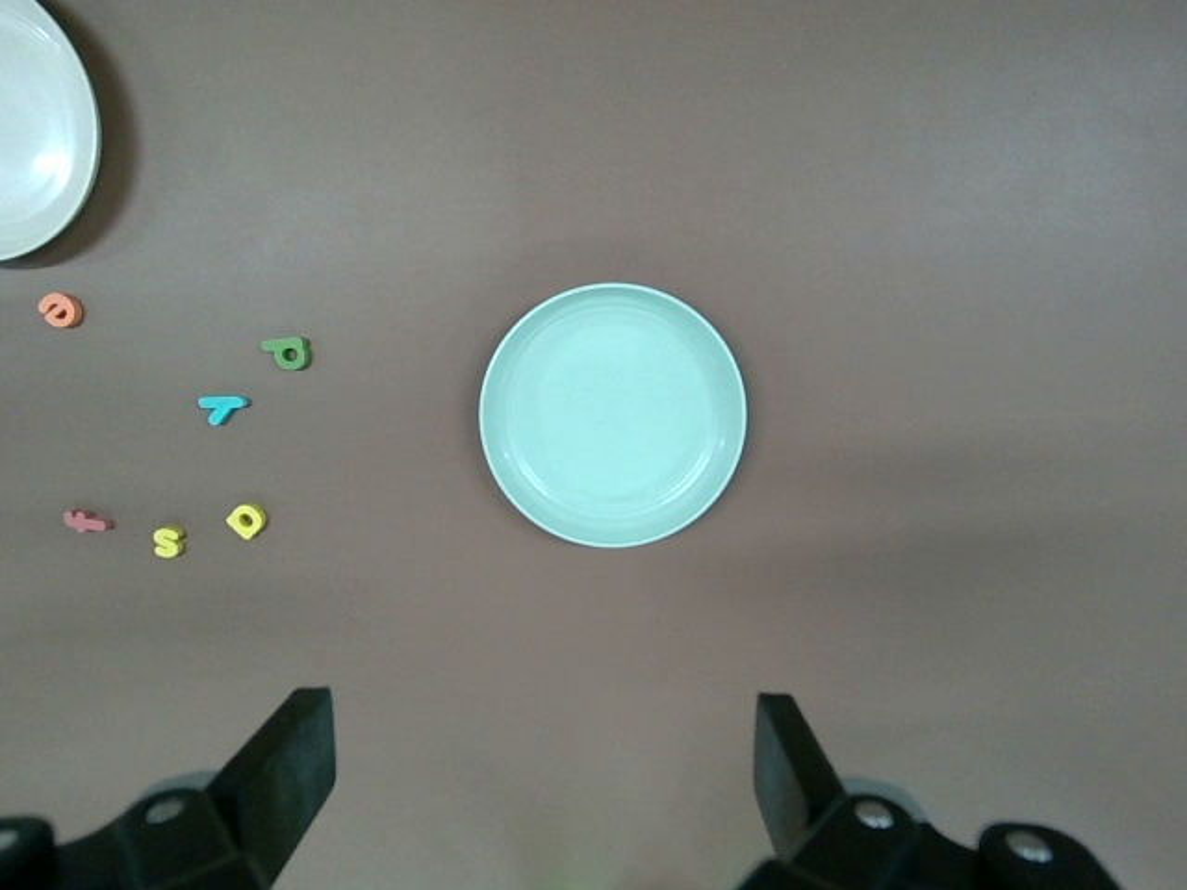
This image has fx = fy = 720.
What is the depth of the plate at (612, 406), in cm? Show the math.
Real size ≈ 19.7 cm
Edge pixels: (481, 415), (744, 415)
Apparent size = 744 − 481 = 263 px
Distance = focal length × real size ÷ apparent size = 720 × 19.7 ÷ 263 = 53.9 cm
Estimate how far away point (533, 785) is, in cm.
62.0
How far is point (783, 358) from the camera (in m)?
0.548
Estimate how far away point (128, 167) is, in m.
0.527
